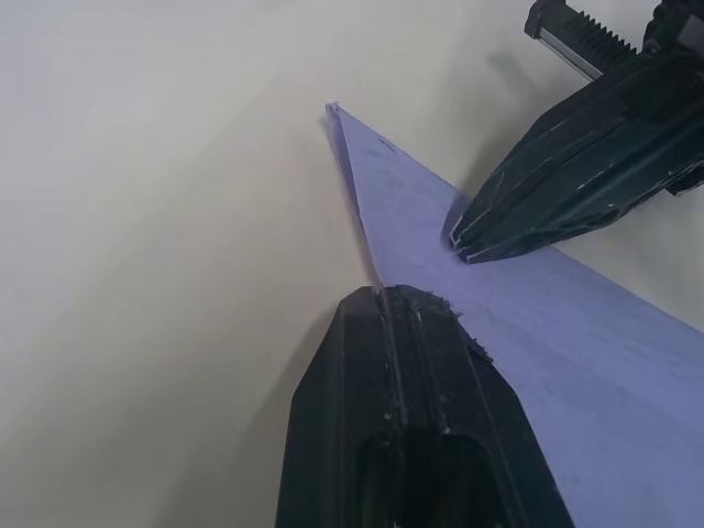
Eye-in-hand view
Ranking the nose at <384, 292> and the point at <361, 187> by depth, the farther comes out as the point at <361, 187>.
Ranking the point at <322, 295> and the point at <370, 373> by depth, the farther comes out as the point at <322, 295>.
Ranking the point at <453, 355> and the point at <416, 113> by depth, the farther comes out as the point at <416, 113>.
